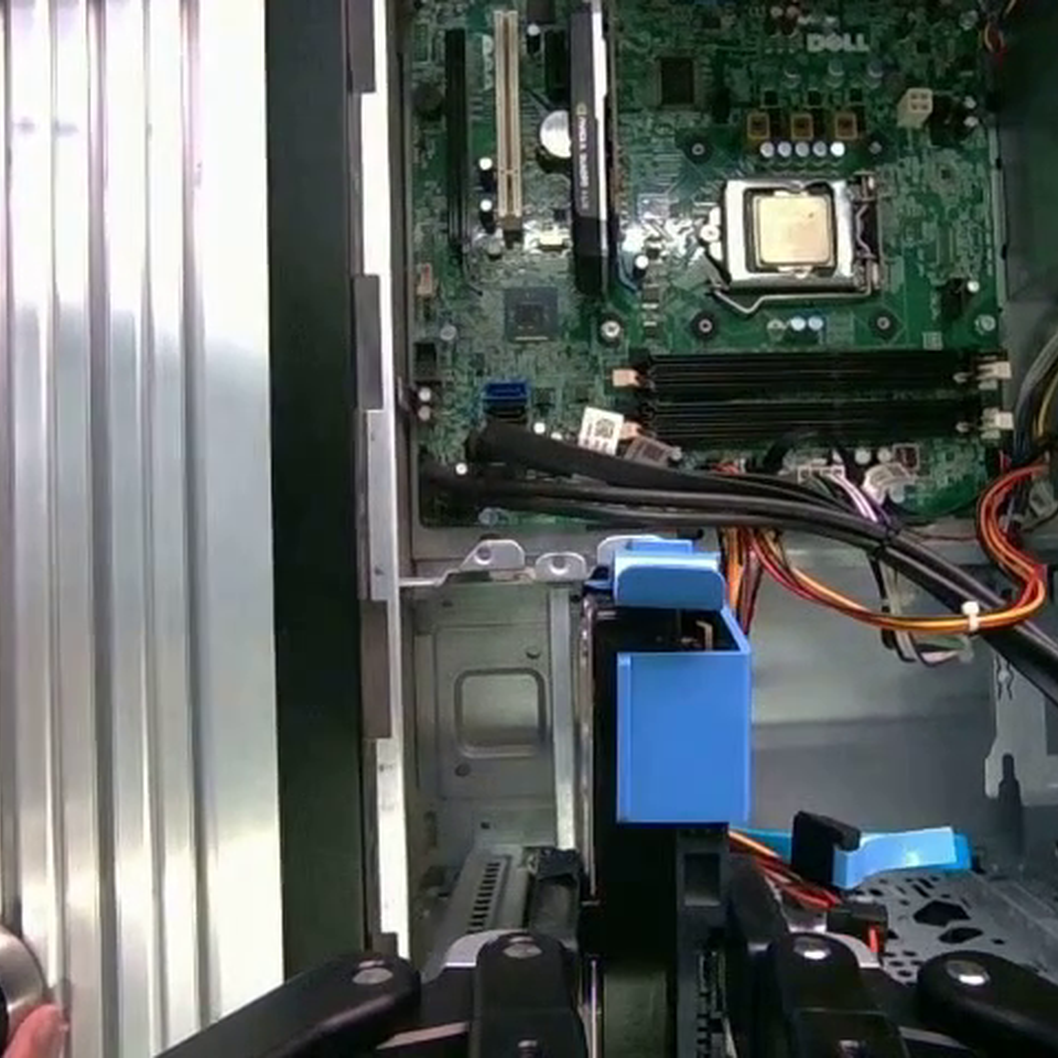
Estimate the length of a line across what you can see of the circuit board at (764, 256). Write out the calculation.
Real span ≈ 24.1 cm
Edge pixels: (415, 256), (995, 256)
Apparent span = 995 - 415 = 580 px
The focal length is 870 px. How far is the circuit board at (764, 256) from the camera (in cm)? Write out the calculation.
Depth = focal length · real span / apparent span = 870 · 24.1 / 580 = 36.1 cm
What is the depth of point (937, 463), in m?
0.359
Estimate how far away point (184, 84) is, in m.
0.371
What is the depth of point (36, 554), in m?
0.361
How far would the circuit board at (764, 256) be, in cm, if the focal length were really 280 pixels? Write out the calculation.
Depth = focal length · real span / apparent span = 280 · 24.1 / 580 = 11.6 cm
